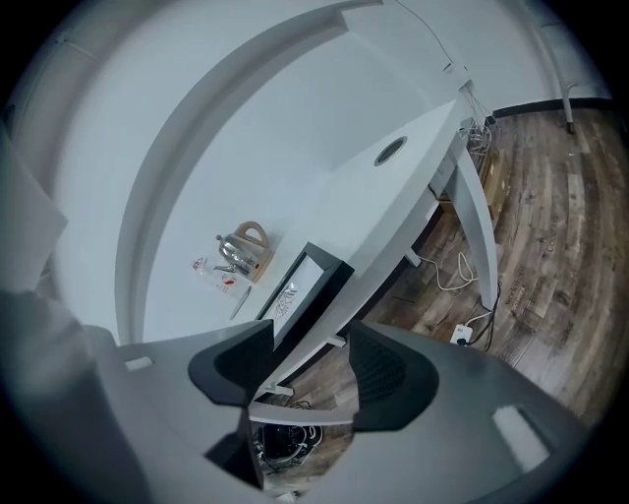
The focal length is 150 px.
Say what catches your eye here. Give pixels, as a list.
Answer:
- table (393, 198)

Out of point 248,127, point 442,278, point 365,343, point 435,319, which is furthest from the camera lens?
point 442,278

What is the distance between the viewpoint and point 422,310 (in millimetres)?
670

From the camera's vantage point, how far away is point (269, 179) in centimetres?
59.7

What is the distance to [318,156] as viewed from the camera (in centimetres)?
59.9

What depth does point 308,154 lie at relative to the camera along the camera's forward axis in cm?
58.9

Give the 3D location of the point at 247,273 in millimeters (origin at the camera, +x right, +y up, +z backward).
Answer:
(-248, -90, -519)

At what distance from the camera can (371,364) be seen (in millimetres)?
66

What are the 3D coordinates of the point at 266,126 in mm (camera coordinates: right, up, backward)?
(-206, 534, -521)

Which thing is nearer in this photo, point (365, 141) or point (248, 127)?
point (248, 127)

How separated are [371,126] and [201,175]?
2.744 feet

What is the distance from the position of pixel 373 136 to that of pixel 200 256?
3.416ft

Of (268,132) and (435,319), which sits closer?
(268,132)

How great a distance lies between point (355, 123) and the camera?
0.57 m

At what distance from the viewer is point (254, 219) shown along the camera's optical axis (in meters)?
0.64

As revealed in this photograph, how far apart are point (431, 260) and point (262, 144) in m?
1.11

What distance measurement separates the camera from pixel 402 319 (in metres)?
0.72

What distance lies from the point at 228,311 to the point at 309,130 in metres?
1.03
